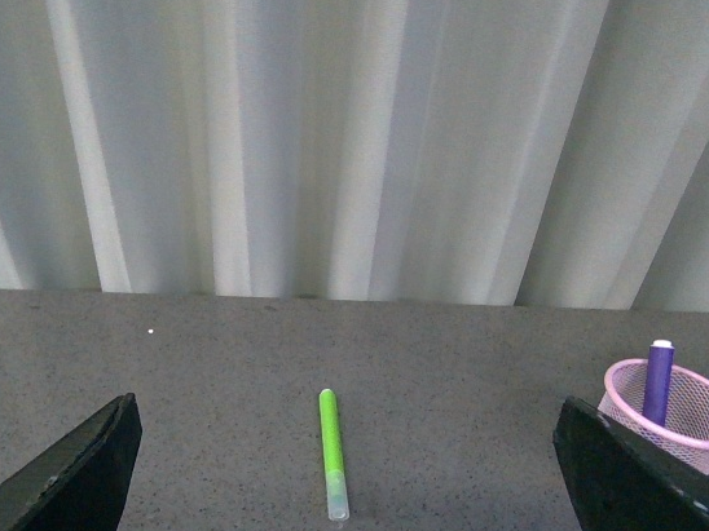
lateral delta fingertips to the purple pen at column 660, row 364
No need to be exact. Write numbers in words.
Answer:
two hundred seventy-three millimetres to the right
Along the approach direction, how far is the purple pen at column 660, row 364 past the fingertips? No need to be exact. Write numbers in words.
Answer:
two hundred forty-three millimetres
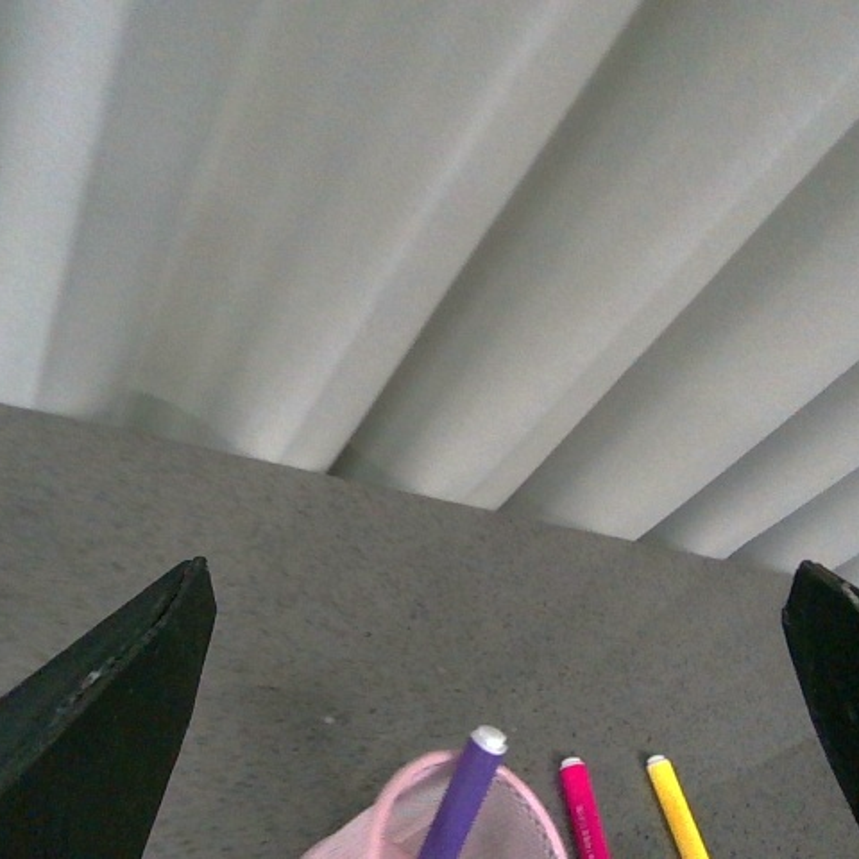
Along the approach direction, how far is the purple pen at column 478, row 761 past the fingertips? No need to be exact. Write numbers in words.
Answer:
ninety-six millimetres
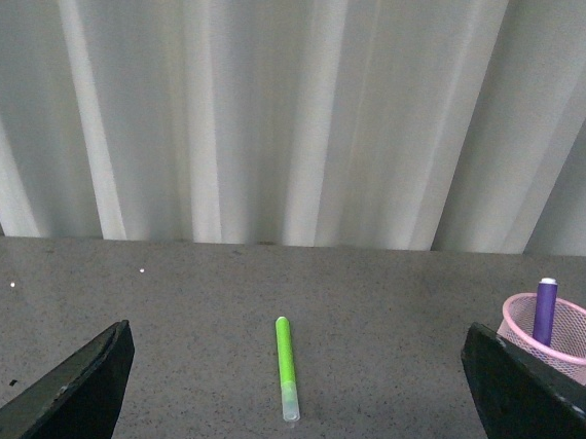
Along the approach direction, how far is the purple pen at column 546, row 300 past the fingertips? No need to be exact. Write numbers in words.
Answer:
two hundred thirty-seven millimetres
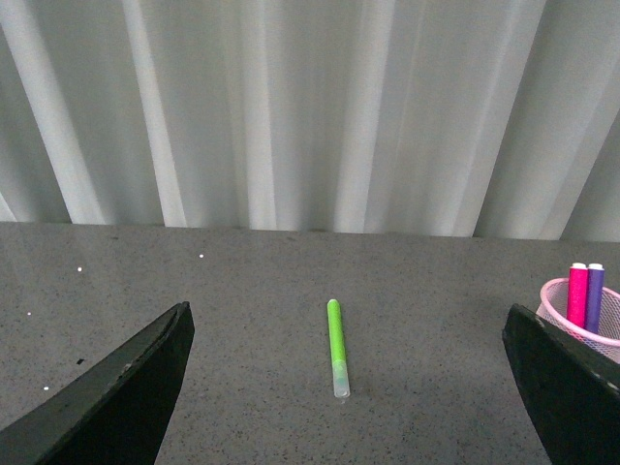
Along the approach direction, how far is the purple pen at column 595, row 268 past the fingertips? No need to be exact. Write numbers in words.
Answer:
two hundred forty-six millimetres
